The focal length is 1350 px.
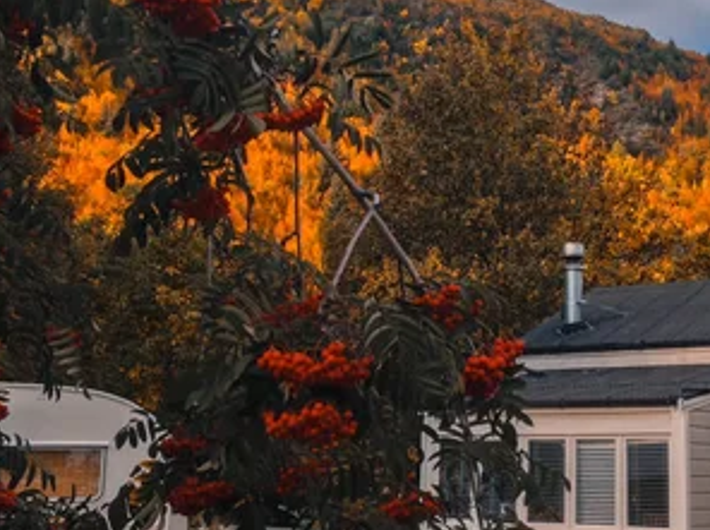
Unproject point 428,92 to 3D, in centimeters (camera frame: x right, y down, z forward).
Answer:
(140, -331, 2573)

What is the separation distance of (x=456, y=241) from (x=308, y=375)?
22.9 m

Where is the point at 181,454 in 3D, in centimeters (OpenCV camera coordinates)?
(-39, 43, 308)

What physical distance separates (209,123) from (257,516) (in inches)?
35.3

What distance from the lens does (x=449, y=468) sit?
2.87 metres

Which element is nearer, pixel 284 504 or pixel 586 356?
pixel 284 504

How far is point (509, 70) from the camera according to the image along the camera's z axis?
2639 centimetres

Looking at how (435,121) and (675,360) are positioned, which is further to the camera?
(435,121)

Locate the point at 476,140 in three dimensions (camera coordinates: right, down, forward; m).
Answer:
(2.30, -2.36, 25.45)

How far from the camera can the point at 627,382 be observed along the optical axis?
16726 mm

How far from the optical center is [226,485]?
116 inches

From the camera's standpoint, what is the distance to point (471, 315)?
3105mm

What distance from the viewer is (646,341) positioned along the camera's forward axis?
58.4 feet

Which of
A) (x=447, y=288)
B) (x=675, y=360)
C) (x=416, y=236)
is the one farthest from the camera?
(x=416, y=236)

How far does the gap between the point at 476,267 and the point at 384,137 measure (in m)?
3.09

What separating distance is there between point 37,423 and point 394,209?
34.9ft

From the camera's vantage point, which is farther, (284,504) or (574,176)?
(574,176)

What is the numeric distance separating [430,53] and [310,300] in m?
24.4

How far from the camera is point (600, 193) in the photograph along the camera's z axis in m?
27.1

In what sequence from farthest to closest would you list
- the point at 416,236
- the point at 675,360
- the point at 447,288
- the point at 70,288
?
the point at 416,236, the point at 675,360, the point at 70,288, the point at 447,288

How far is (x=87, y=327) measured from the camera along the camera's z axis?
4.40 meters

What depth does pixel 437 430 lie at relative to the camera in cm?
319

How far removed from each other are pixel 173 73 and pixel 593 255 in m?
24.2
